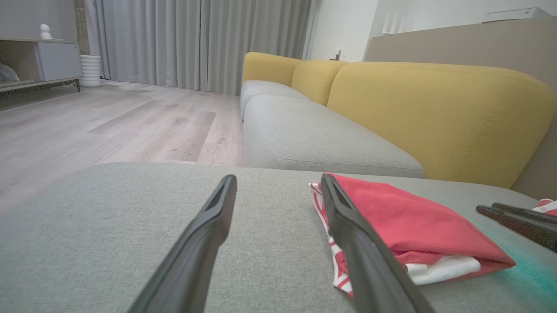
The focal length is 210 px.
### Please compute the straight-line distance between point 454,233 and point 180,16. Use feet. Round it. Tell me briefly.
Measured point to point, point 454,233 and point 180,16 are 12 ft apart.

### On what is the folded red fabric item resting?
On a grey upholstered surface.

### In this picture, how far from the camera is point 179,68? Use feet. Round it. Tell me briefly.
Point 179,68 appears at a camera distance of 10 ft.

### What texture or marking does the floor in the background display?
A pale wood grain.

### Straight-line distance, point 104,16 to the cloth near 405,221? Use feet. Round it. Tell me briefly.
The 3D distance between point 104,16 and the cloth near 405,221 comes to 13 ft.

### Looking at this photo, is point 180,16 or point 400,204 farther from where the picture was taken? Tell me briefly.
Of the pair point 180,16 and point 400,204, the one farther out is point 180,16.

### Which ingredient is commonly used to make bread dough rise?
Yeast.

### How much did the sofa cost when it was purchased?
The photo cannot tell.

